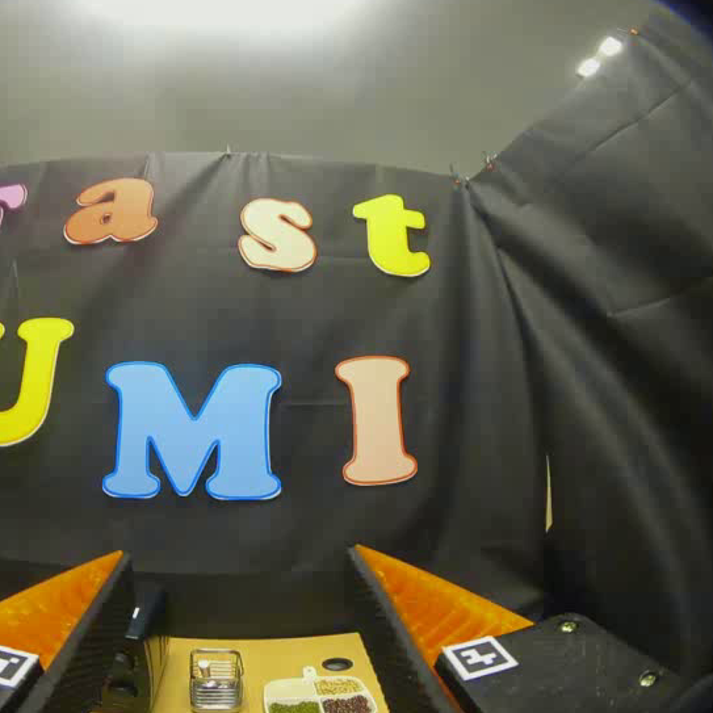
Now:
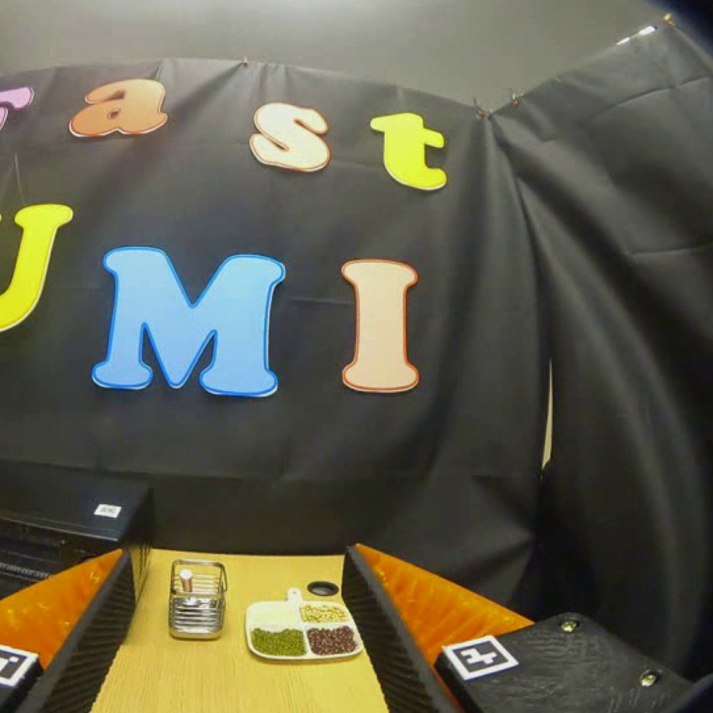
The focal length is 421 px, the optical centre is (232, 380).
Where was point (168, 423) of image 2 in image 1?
[179, 526]
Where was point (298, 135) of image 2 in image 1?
[284, 233]
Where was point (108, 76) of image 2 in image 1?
[98, 174]
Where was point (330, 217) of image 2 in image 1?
[320, 316]
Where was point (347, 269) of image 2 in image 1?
[340, 370]
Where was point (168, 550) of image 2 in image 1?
[186, 639]
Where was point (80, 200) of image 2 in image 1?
[80, 312]
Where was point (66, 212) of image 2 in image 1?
[67, 326]
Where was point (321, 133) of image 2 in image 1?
[305, 228]
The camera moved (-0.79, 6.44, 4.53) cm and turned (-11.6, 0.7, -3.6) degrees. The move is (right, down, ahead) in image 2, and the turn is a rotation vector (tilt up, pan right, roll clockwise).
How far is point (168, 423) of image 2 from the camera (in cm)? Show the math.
Same point in image 1: (179, 526)
Lens distortion: too large to triangulate
Depth by eye ~ 74.7 cm
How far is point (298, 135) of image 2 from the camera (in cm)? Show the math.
Same point in image 1: (284, 233)
Lens distortion: too large to triangulate
Depth by eye ~ 80.5 cm
